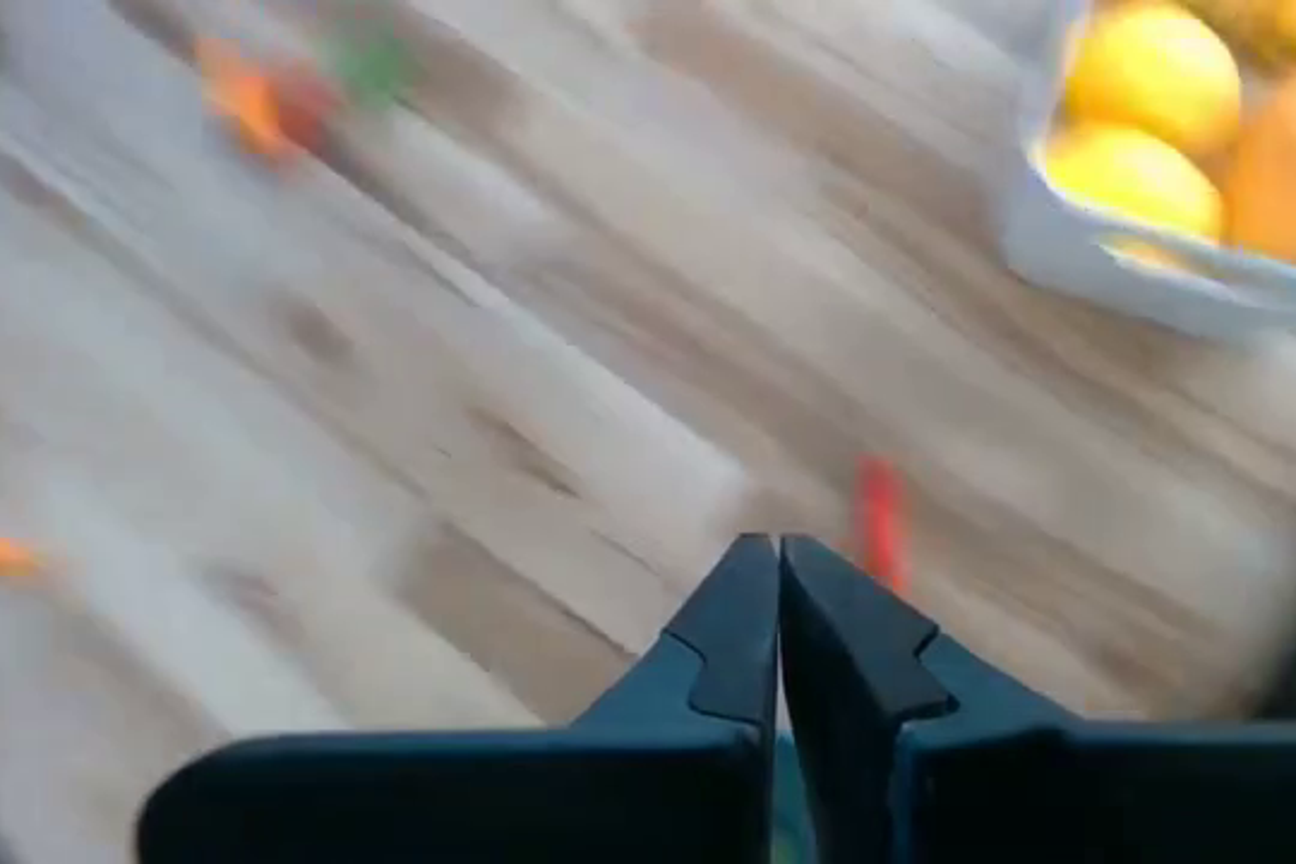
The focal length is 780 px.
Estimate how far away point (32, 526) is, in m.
0.355
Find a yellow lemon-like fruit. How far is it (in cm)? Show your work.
Location: (1150, 82)
Endpoints: (1073, 47), (1239, 96)
Span in the image = √((1239 − 1073)² + (96 − 47)²) = 173 px
Real span ≈ 6.4 cm
Distance from the camera = focal length × real span ÷ span in the image = 780 × 6.4 ÷ 173 = 28.9 cm
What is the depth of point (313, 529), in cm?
34.3
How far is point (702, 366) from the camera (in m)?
0.340
